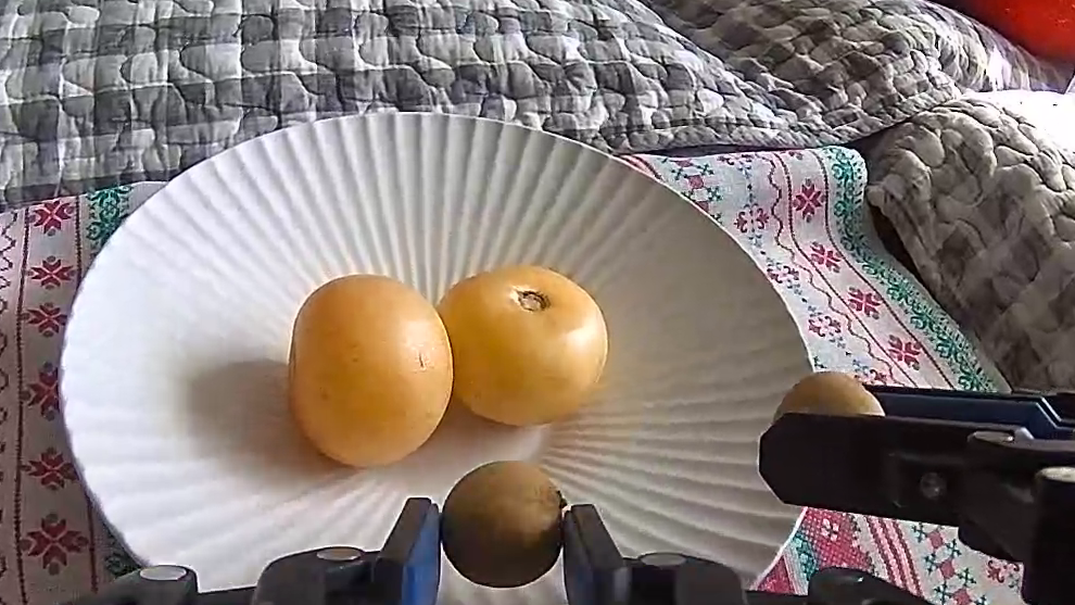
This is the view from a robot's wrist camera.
To push the yellow-orange round fruit at [369, 353] out of the shot without it ever being centred, should the camera turn right or left?
Right.
Suppose the image is rotated 180 degrees. Which of the small tan fruit at [502, 511] or the yellow-orange round fruit at [369, 353] would end up nearer the top edge?
The small tan fruit.
